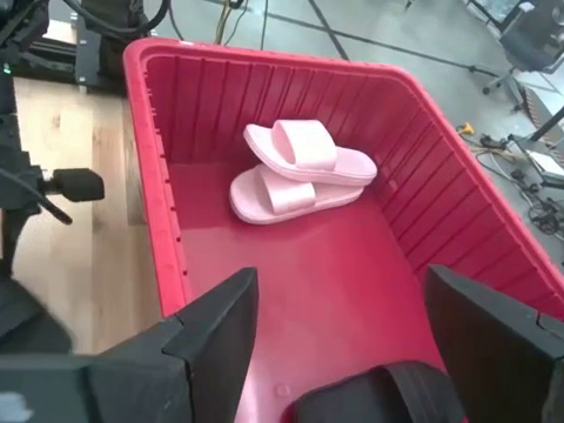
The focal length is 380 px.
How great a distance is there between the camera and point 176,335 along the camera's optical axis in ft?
0.217

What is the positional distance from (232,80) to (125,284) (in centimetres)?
30.2

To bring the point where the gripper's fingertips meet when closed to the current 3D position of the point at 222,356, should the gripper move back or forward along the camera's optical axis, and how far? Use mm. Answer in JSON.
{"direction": "back", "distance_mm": 34}

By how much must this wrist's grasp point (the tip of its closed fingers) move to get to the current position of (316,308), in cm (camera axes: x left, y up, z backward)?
(-3.3, -11.9, -43.3)

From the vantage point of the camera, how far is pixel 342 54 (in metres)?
2.903

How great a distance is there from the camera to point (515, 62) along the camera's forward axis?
11.205ft

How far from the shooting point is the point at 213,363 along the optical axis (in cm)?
6.9

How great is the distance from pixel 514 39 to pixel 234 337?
13.874 ft

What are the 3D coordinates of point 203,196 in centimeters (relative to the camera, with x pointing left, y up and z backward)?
(11.9, 2.2, -59.7)

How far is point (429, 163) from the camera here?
578mm

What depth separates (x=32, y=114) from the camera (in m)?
0.600

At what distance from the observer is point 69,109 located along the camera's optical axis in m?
0.630

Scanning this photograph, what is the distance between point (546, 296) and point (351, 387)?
0.257 metres

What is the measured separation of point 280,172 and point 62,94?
0.392 m

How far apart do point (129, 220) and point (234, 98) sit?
0.742 ft

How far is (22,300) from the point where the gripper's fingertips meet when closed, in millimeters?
398

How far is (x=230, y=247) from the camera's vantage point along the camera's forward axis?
0.558 metres

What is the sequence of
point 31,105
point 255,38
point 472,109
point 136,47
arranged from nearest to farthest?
1. point 136,47
2. point 31,105
3. point 255,38
4. point 472,109

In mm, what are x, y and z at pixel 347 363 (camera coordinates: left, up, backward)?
(-88, -204, -506)

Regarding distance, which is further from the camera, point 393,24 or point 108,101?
point 393,24

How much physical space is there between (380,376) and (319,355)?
82mm

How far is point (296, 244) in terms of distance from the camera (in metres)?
0.597

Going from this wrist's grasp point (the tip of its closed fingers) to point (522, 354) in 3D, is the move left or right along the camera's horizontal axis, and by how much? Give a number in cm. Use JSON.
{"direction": "right", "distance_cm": 2.4}

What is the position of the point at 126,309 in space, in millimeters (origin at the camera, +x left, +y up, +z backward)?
(186, -118, -467)

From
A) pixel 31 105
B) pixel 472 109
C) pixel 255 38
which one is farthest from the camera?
pixel 472 109

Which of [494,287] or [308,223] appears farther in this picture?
[308,223]

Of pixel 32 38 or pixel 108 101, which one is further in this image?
pixel 108 101
